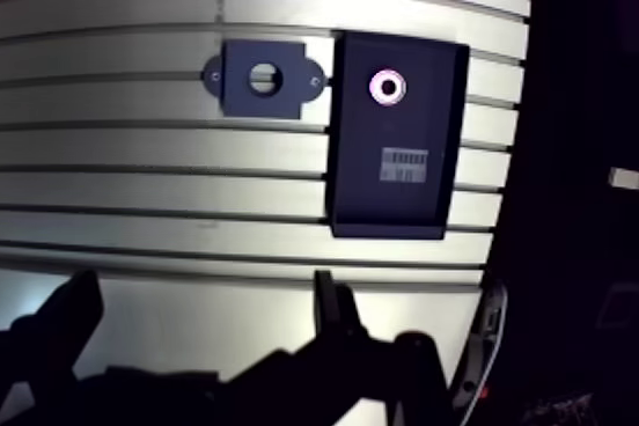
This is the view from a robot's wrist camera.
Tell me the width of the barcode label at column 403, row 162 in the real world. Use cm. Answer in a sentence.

To grasp the barcode label at column 403, row 162, the gripper must open about 3.6 cm.

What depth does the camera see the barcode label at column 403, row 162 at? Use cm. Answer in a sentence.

The depth of the barcode label at column 403, row 162 is 45.1 cm.

